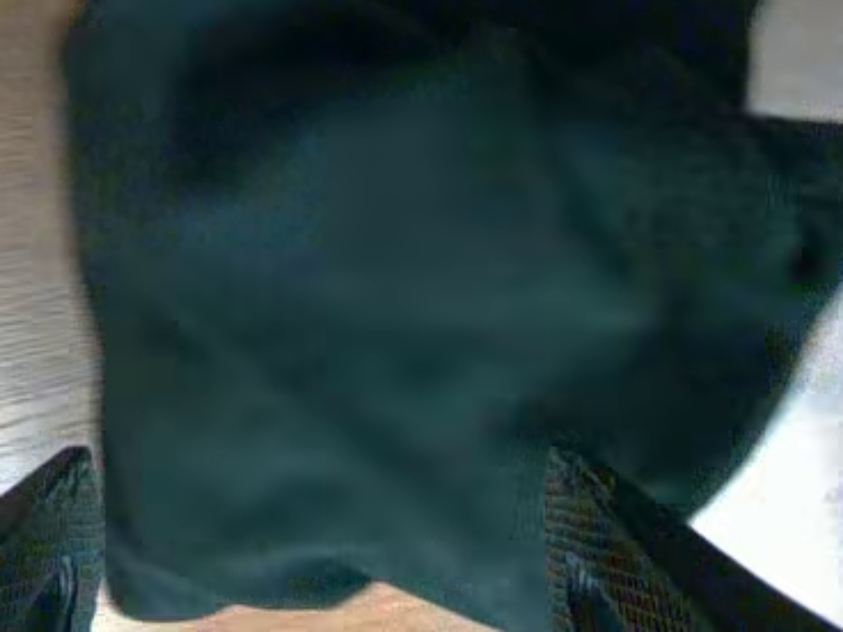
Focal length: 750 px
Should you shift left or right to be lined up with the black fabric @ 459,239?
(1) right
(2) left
1

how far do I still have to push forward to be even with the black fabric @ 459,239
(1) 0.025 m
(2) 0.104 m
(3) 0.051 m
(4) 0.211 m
2

